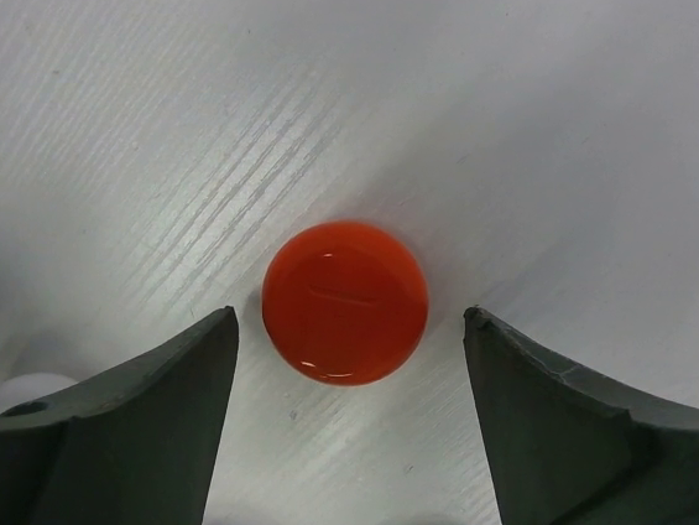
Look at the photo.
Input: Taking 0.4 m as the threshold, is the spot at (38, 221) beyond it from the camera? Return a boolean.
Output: False
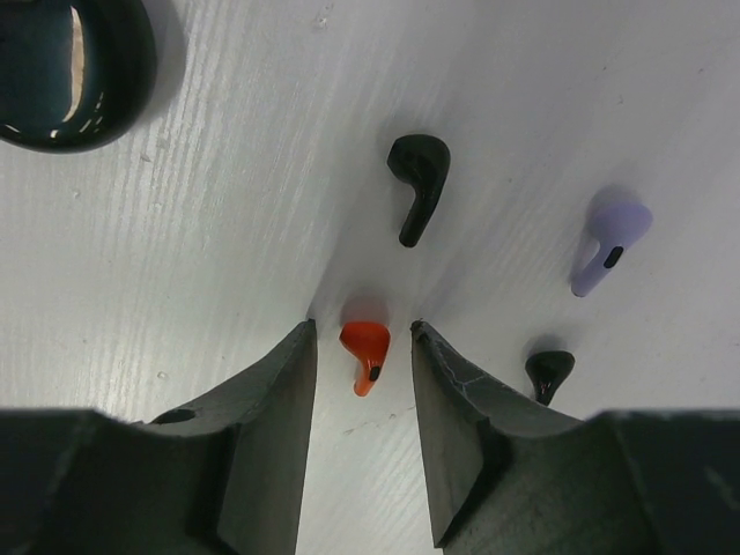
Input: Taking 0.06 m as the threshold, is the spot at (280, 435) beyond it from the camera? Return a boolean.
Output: True
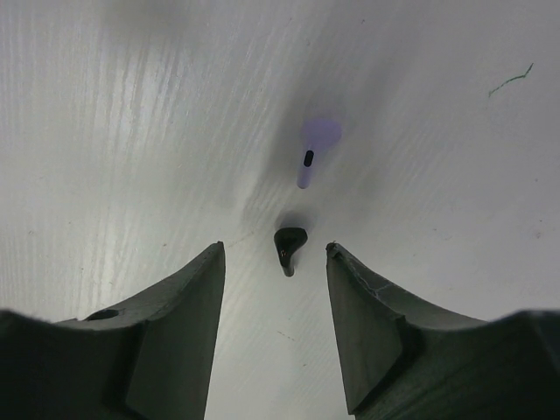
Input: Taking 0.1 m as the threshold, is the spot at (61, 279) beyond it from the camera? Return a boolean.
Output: True
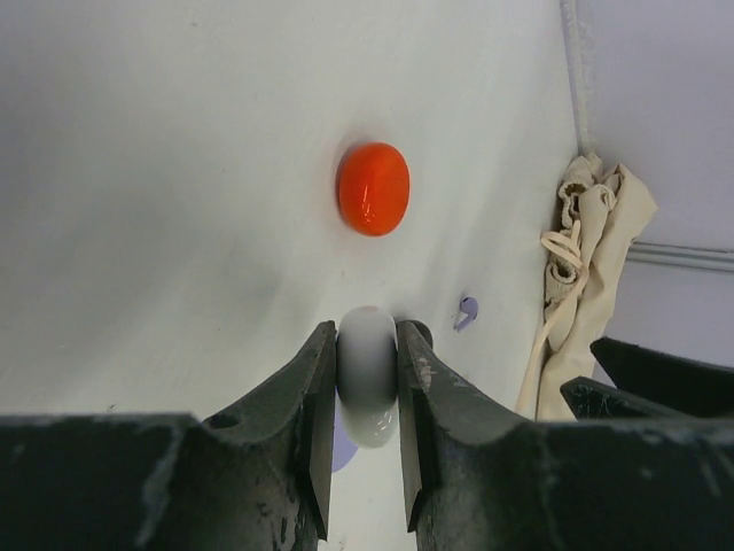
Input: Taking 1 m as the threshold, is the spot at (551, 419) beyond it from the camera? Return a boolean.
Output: False
